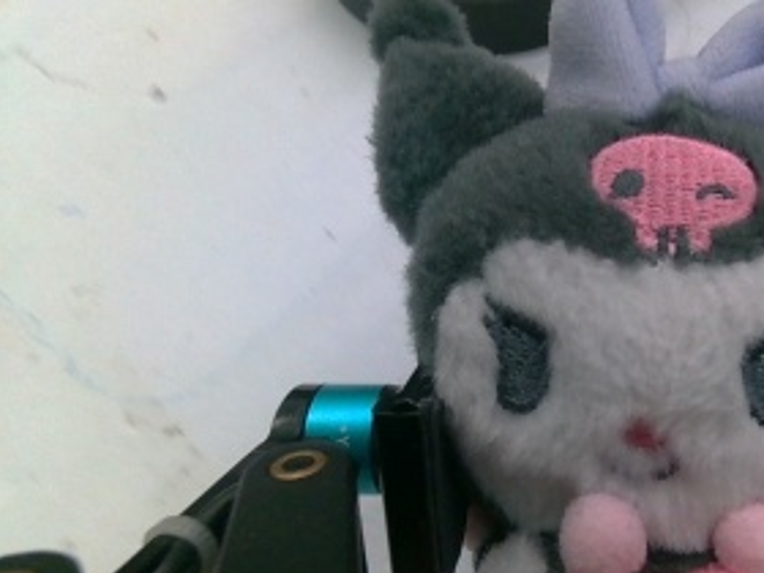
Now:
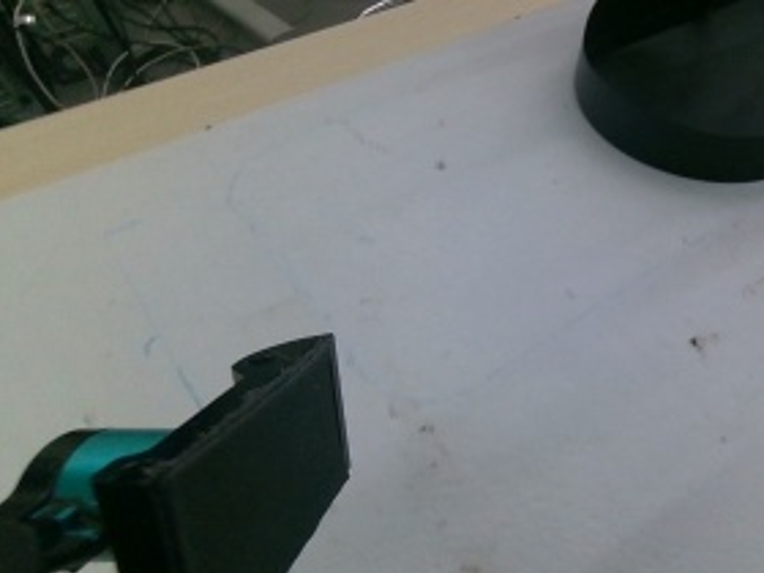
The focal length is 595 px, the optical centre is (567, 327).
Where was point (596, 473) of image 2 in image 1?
hidden
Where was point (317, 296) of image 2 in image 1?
[18, 294]
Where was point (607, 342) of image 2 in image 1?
[375, 285]
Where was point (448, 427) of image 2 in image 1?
[198, 423]
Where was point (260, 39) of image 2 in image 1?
out of view
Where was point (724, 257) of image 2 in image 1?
hidden
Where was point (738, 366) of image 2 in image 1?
hidden
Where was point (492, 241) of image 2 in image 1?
[230, 183]
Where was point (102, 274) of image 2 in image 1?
out of view
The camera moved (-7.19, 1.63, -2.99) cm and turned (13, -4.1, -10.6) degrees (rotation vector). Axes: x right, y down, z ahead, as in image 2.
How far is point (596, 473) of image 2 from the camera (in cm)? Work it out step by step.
In image 1: hidden, so can't triangulate
Depth ≈ 21.8 cm
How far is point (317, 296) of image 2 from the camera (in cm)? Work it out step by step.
In image 1: (18, 294)
Lens distortion: small
Corrected for the turn = (18, 294) rotated by (-13, 4.1, 10.6) degrees = (97, 336)
Disparity in x = 97 - 317 = -220 px
Pixels from centre = 97 - 567 = -470 px
Depth = (focal length * move right - pixels from centre * move ahead) / disparity = (595 * (-7.19) - (-470) * (-2.99)) / (-220) = (-4278.05 - 1405.3) / (-220) = -5683.35 / (-220) = 25.8 cm
